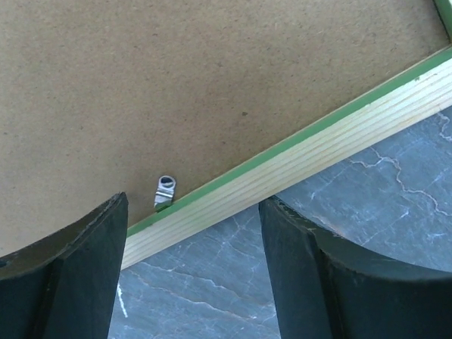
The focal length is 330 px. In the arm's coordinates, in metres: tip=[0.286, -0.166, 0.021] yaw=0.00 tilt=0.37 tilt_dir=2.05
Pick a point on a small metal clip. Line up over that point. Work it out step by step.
Small metal clip: pixel (163, 198)
Where the gripper would land: (197, 188)
Gap right in the image ≈ -0.017 m
Gap up in the image ≈ -0.009 m
Image right, in the arm's axes = (cos(yaw), sin(yaw)) = (cos(0.00), sin(0.00)) = (1.000, 0.000)
Image up, in the arm's axes = (-sin(yaw), cos(yaw)) = (0.000, 1.000)
Move = gap right × image right + gap up × image up = -0.017 × (1.000, 0.000) + (-0.009) × (0.000, 1.000) = (-0.017, -0.009) m
Goal = tip + move = (0.286, -0.166) + (-0.017, -0.009) = (0.269, -0.175) m
Length of the move = √((-0.017)² + (-0.009)²) = 0.019 m
Lined up already (within 0.02 m)? 0.019 < 0.02, so yes
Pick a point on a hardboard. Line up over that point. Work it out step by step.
Hardboard: pixel (70, 85)
Where the gripper would land: (197, 188)
Gap right in the image ≈ -0.056 m
Gap up in the image ≈ 0.047 m
Image right, in the arm's axes = (cos(yaw), sin(yaw)) = (cos(0.00), sin(0.00)) = (1.000, 0.000)
Image up, in the arm's axes = (-sin(yaw), cos(yaw)) = (0.000, 1.000)
Move = gap right × image right + gap up × image up = -0.056 × (1.000, 0.000) + 0.047 × (0.000, 1.000) = (-0.056, 0.047) m
Goal = tip + move = (0.286, -0.166) + (-0.056, 0.047) = (0.230, -0.119) m
Length of the move = √((-0.056)² + 0.047²) = 0.073 m
Lined up already (within 0.02 m)? 0.073 ≥ 0.02, so no
